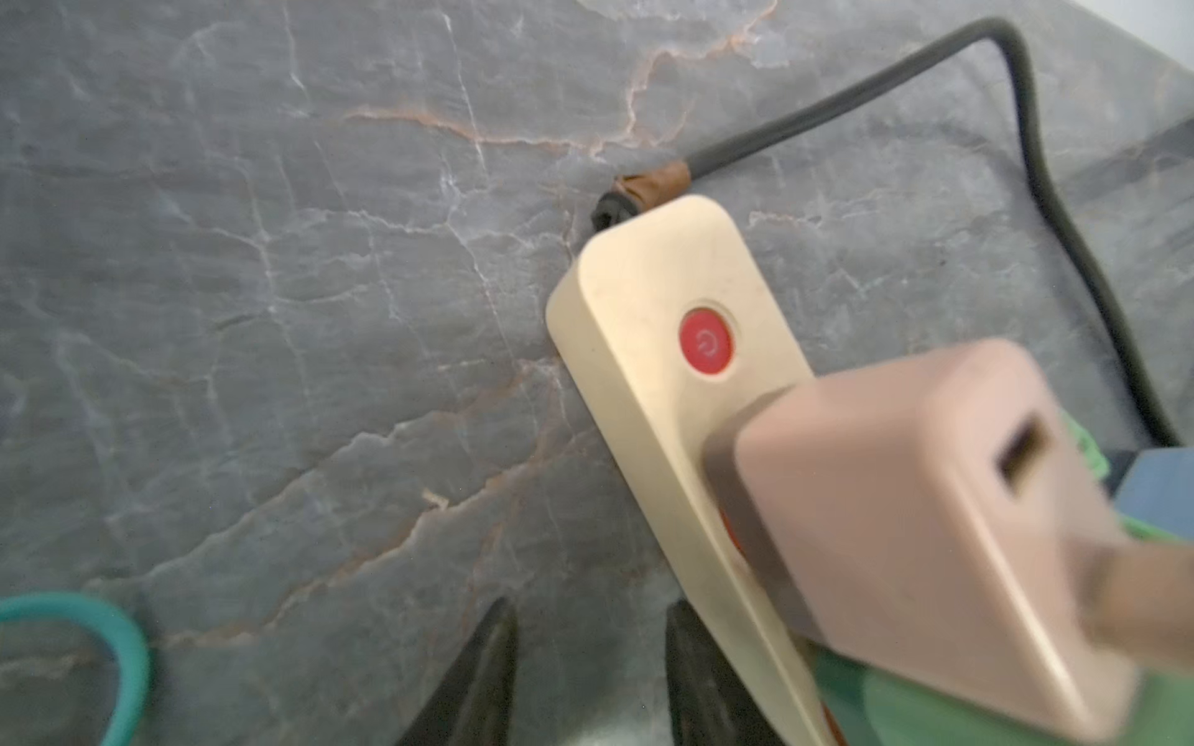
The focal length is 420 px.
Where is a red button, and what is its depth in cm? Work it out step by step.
Position in the image: (707, 340)
Edge pixels: (693, 309), (718, 373)
Apparent size = sqrt((718 - 693)^2 + (373 - 309)^2) = 69 px
Real size: about 1.5 cm
Distance = focal length * real size / apparent size = 420 * 1.5 / 69 = 9.1 cm
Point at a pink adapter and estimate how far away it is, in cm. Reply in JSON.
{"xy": [906, 517], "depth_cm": 5.0}
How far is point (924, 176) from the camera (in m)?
0.18
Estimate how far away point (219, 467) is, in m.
0.09
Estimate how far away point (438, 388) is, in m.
0.10
